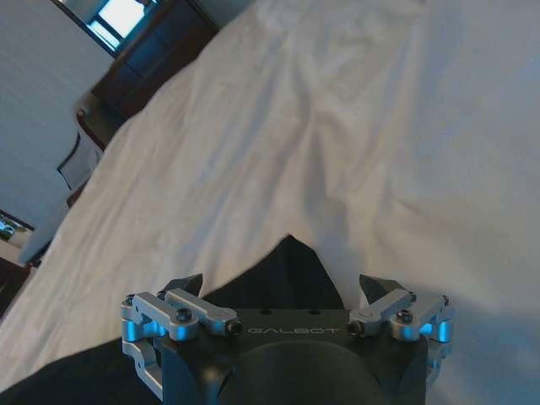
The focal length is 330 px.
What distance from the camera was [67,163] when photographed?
11.642 ft

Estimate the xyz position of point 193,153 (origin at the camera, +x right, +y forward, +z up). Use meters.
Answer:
(-0.129, 0.585, 0.093)

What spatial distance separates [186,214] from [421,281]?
1.084ft

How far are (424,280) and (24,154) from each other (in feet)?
14.172

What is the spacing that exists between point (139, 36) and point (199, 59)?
177.6 cm

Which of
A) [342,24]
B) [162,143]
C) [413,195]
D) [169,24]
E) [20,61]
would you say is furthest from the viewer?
[20,61]

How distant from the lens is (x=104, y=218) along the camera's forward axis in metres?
0.737

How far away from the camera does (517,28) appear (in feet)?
0.793

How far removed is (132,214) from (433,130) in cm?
52.8

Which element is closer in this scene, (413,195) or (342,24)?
(413,195)

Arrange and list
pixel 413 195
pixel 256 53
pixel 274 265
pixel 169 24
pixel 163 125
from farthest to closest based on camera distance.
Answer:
1. pixel 169 24
2. pixel 163 125
3. pixel 256 53
4. pixel 274 265
5. pixel 413 195

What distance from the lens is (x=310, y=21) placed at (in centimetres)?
58.1

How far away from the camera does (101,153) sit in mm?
2880

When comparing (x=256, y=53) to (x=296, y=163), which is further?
(x=256, y=53)

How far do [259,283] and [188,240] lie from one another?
0.158 metres

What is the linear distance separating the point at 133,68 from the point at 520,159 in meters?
3.091

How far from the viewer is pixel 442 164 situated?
227 mm

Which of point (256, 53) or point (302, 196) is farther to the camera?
point (256, 53)

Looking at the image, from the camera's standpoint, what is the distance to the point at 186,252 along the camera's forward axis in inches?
15.45

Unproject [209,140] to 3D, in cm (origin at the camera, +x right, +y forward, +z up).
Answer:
(-9.6, 56.1, 11.1)

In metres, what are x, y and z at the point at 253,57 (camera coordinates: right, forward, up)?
(-0.028, 0.711, 0.319)

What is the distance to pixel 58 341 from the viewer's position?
49.5 centimetres

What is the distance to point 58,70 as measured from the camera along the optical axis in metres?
3.110
